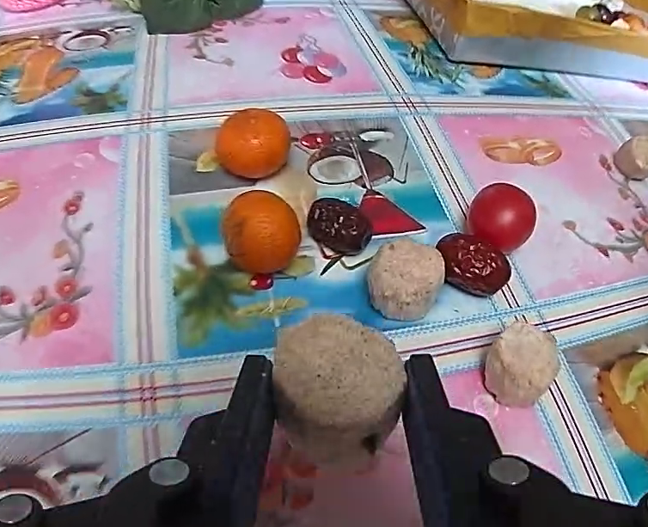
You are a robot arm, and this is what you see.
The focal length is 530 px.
* **farther-by the fruit-print worktop at 66,254 vs point 590,516:** 0.131 m
* **depth margin point 642,76 over point 306,488:** 0.206 m
* **depth at the round beige crumbly cake at 336,394:** 0.108 m
* **camera-to-point 541,283 distance:** 0.218 m
* **point 420,83 depth (from camera):** 0.307 m
